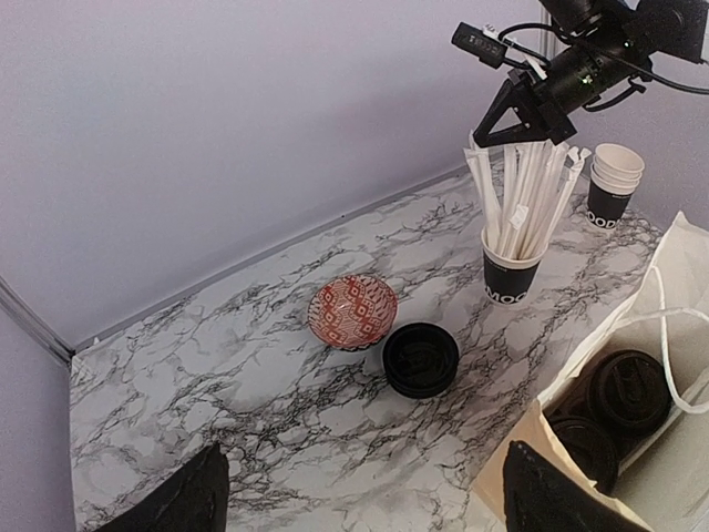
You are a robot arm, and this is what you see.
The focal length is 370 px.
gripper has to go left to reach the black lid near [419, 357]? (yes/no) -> No
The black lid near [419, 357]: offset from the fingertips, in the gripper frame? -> Right 6.9 cm, down 19.1 cm, forward 30.0 cm
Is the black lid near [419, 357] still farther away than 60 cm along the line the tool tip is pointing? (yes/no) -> No
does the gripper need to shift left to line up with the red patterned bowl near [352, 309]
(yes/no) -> Yes
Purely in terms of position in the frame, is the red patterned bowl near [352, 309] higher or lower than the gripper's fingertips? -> Higher
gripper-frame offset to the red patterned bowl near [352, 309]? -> Left 1.5 cm, down 18.2 cm, forward 40.2 cm
